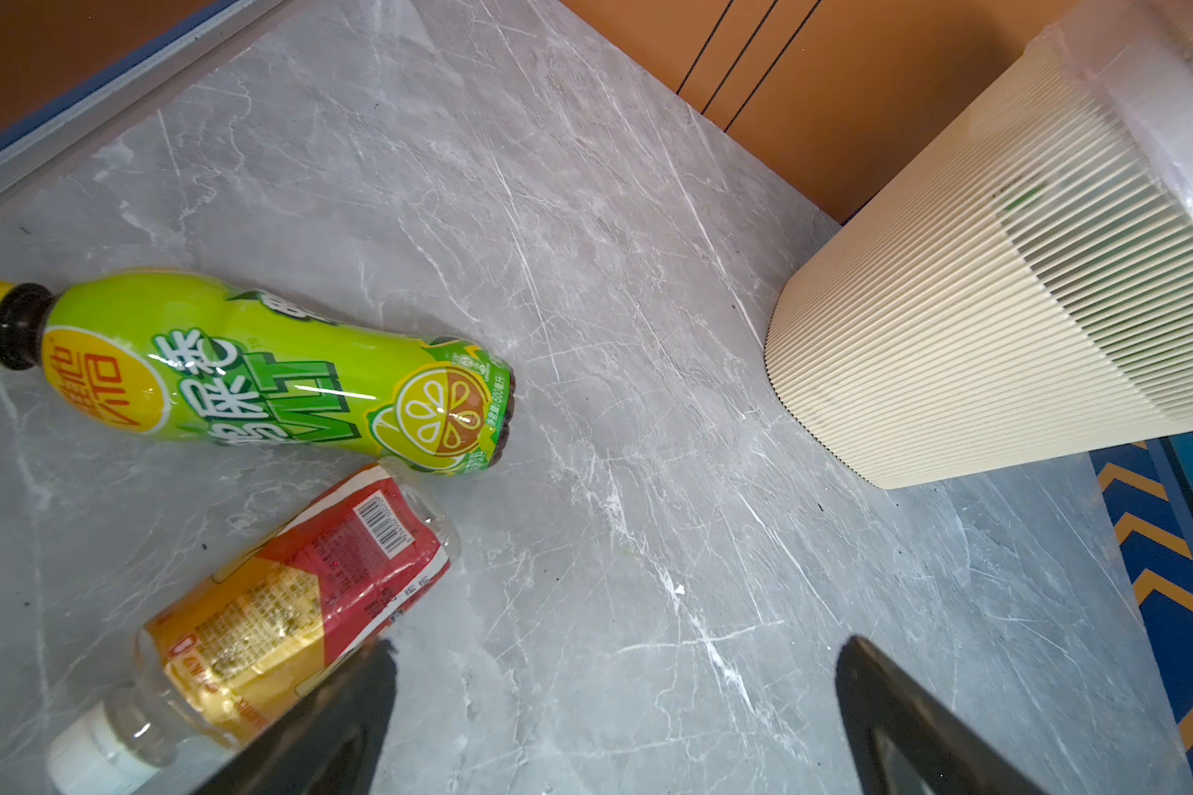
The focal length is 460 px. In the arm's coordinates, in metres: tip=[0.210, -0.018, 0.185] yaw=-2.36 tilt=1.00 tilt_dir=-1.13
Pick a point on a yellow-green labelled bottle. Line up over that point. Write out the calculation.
Yellow-green labelled bottle: at (276, 370)
Where the gripper would land: (453, 655)
Offset right in the picture ≈ -0.096 m
Offset up in the picture ≈ 0.101 m
Picture right, in the arm's axes = (cos(yaw), sin(yaw)) = (cos(-2.36), sin(-2.36)) = (-0.710, -0.704)
Picture up, in the arm's axes = (-sin(yaw), cos(yaw)) = (0.704, -0.710)
Move = offset right × picture right + offset up × picture up = -0.096 × (-0.710, -0.704) + 0.101 × (0.704, -0.710) = (0.139, -0.004) m
New position = tip + move = (0.210, -0.018) + (0.139, -0.004) = (0.349, -0.022) m
Length of the move = √(0.139² + (-0.004)²) = 0.139 m
Already lined up (within 0.02 m)? 0.139 ≥ 0.02, so no
